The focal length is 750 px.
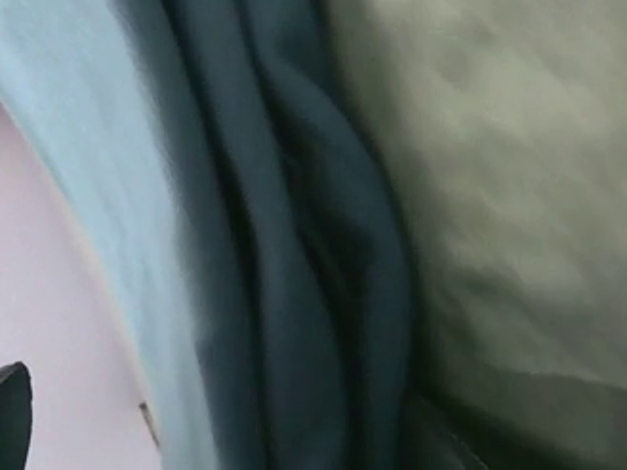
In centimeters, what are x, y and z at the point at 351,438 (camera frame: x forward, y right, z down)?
(12.2, 0.6, 3.3)

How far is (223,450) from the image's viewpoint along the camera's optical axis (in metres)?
0.12

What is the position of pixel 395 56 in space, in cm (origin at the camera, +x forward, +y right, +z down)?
(10.3, 1.0, -2.3)

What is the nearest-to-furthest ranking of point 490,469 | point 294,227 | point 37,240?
1. point 490,469
2. point 294,227
3. point 37,240

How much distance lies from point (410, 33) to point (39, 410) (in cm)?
87.1

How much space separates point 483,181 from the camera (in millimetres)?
97

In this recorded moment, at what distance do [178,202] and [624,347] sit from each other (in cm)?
6.1

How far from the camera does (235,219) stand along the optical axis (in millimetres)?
113

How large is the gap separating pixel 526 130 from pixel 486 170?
0.40 inches

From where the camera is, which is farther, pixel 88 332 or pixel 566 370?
pixel 88 332

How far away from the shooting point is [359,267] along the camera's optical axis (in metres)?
0.12

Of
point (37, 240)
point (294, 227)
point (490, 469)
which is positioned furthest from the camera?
point (37, 240)

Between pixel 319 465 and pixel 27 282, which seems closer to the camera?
pixel 319 465

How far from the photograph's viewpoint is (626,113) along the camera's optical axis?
0.07 m

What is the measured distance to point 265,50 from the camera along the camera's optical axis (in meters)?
0.11

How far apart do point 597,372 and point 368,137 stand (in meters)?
0.05

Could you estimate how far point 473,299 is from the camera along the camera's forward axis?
0.360 ft

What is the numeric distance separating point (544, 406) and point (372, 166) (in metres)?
0.04

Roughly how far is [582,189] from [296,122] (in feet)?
0.15

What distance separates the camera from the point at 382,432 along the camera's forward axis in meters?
0.12

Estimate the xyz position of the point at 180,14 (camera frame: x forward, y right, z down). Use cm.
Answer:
(10.9, -1.9, -3.2)

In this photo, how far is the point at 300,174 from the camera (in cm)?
11.8

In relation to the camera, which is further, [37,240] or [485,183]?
[37,240]
